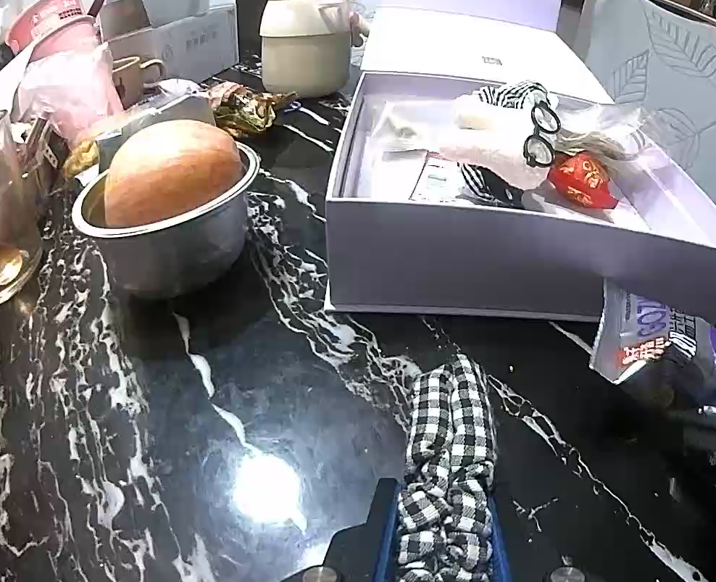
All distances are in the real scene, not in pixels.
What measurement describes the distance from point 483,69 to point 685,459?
1.103ft

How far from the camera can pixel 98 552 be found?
0.404 feet

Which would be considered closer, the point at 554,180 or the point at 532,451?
the point at 532,451

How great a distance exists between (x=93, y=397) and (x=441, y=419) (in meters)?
0.158

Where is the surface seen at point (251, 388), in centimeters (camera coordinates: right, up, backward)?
(-4.5, -3.8, -17.8)

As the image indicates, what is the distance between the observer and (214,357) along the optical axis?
7.49 inches

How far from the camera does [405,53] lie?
359 mm

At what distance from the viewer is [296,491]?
0.144 metres

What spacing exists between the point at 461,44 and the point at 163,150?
323mm

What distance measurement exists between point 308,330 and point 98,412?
0.343ft

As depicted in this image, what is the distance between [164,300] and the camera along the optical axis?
220mm

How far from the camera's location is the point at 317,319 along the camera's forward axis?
206 mm

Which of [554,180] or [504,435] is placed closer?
[504,435]

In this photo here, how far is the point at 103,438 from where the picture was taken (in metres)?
0.160

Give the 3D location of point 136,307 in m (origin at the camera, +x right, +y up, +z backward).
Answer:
(-0.118, -0.004, -0.217)

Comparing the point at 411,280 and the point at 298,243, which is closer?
the point at 411,280

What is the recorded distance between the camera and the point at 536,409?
0.167m
